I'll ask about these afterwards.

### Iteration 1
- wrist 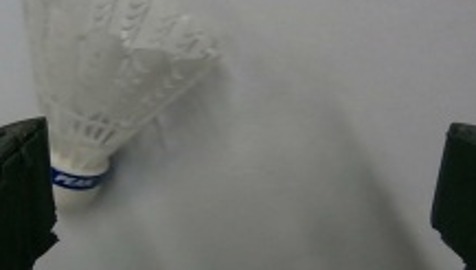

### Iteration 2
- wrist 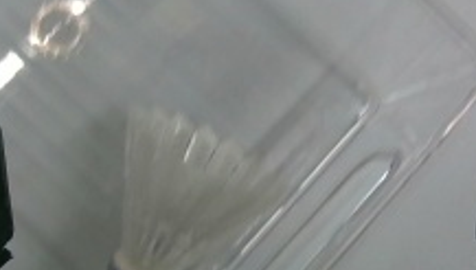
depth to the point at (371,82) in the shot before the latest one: 15.5 centimeters.
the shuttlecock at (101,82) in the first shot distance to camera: 11.5 centimeters.
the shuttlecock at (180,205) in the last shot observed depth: 20.0 centimeters.
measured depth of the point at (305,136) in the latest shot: 21.5 centimeters.
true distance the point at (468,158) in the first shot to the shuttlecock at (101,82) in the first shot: 8.1 centimeters.
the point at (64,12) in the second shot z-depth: 20.2 centimeters.
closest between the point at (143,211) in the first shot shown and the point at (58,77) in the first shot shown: The point at (58,77) in the first shot shown.
